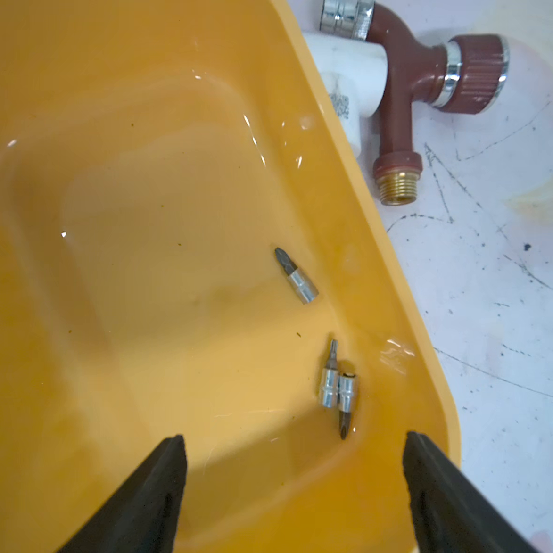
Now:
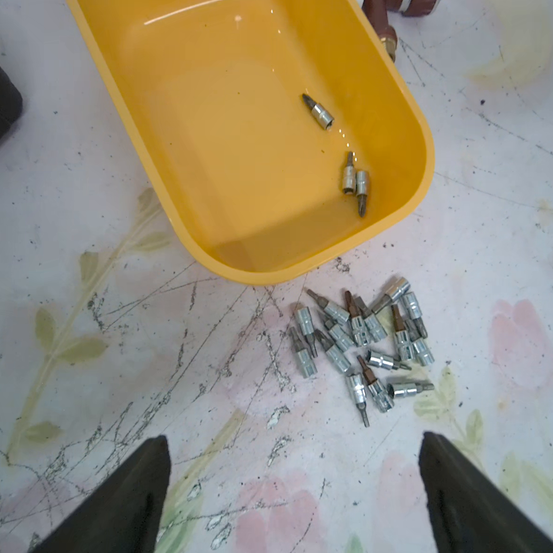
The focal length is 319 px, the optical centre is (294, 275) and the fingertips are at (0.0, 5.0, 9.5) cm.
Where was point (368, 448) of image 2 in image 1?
out of view
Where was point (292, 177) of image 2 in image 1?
[250, 381]
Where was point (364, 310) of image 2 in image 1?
out of view
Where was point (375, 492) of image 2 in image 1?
out of view
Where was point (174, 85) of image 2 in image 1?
[79, 231]
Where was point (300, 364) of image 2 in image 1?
out of view
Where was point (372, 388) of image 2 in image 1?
out of view
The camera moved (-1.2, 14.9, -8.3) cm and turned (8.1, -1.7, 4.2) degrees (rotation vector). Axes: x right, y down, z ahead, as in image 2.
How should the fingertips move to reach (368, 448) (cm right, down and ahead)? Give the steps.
Match in image 1: out of view, so can't triangulate
Depth by eye ≈ 21.9 cm
Right of the camera ≈ 5.1 cm
Down from the camera ≈ 11.2 cm
Offset = (right, down, depth) − fingertips = (5.1, 11.2, 21.9) − (0.0, 5.0, 9.5) = (5.1, 6.2, 12.4) cm
Between the fingers? no
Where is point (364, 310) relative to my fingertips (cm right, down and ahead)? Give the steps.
Match in image 1: out of view, so can't triangulate
Depth by eye ≈ 23.1 cm
Right of the camera = (x − centre x) × depth ÷ focal length = (364 − 294) × 23.1 ÷ 319 = 5.1 cm
Down from the camera = (y − centre y) × depth ÷ focal length = (310 − 275) × 23.1 ÷ 319 = 2.5 cm
Offset = (right, down, depth) − fingertips = (5.1, 2.5, 23.1) − (0.0, 5.0, 9.5) = (5.1, -2.5, 13.6) cm
Between the fingers? no
